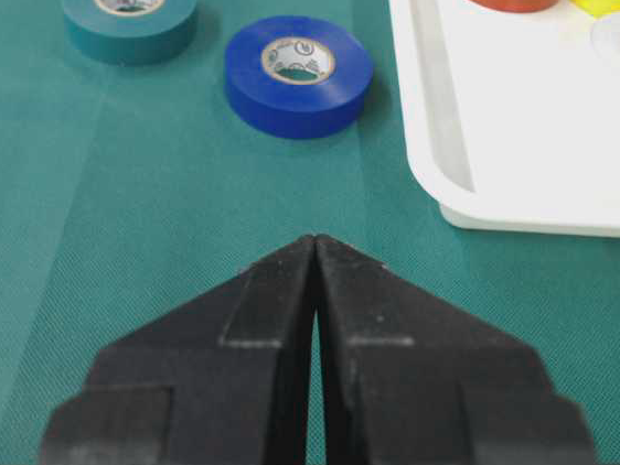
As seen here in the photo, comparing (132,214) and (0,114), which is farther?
(0,114)

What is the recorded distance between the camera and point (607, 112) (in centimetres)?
37.8

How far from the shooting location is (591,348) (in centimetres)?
28.9

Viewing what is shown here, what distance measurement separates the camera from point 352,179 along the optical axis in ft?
1.091

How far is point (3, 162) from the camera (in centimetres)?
31.8

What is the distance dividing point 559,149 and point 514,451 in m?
0.315

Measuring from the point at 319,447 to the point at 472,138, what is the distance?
17.9 centimetres

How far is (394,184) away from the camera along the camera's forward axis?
0.333 metres

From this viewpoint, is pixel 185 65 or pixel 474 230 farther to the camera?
pixel 185 65

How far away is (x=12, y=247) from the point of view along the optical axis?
0.954 feet

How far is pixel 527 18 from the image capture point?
0.425m

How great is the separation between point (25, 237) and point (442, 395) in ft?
0.838

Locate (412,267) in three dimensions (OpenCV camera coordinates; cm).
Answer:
(4.3, 1.5, 30.5)

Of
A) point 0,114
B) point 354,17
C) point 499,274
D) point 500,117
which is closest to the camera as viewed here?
point 499,274

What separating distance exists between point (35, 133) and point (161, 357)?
0.918 ft

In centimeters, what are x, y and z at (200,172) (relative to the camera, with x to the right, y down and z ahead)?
(-5.0, -2.7, 32.6)

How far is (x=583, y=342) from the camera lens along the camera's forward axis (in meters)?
0.290

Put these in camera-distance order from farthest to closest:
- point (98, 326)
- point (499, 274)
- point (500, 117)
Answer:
point (500, 117), point (499, 274), point (98, 326)

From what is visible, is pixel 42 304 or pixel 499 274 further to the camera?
pixel 499 274

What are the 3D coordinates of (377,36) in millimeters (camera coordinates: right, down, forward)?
(38, -109, 401)

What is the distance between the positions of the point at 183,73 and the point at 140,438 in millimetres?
317

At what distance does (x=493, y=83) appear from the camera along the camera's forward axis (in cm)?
38.4

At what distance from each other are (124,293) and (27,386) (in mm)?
50
